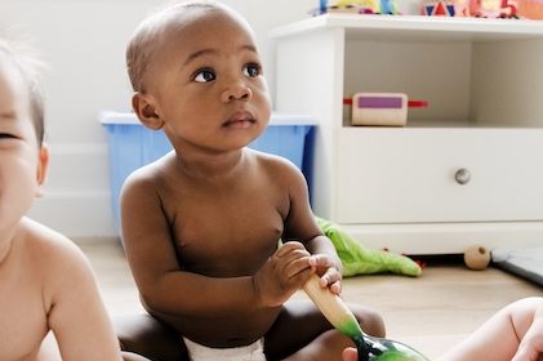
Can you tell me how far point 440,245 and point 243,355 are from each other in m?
0.86

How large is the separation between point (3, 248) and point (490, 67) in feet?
5.51

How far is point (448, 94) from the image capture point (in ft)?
7.50

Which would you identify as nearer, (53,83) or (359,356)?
(359,356)

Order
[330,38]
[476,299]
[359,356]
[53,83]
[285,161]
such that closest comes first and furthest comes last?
1. [359,356]
2. [285,161]
3. [476,299]
4. [330,38]
5. [53,83]

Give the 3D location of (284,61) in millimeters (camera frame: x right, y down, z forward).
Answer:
(30, -279, 2127)

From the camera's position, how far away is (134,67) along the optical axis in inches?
40.4

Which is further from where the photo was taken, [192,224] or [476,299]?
[476,299]

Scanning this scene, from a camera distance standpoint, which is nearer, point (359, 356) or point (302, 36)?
point (359, 356)

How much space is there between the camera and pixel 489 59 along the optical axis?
2.20 metres

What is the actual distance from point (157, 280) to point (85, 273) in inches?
8.7

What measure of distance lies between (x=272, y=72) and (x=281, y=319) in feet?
4.02

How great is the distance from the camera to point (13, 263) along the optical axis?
2.41 feet

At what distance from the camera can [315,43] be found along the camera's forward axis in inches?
73.7

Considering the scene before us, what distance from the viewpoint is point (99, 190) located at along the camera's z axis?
2.13 meters

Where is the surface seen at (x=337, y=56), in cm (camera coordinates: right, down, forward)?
(13, -24, 174)

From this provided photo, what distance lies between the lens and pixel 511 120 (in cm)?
206

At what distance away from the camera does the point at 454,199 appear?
5.97 ft

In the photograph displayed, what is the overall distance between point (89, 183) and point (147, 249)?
1.18 m

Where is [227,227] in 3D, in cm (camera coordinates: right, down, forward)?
(-5, 5, 101)

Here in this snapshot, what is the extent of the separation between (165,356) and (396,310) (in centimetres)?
49

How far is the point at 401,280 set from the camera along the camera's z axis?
1.64 metres

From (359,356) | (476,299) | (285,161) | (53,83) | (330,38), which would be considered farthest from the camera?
(53,83)
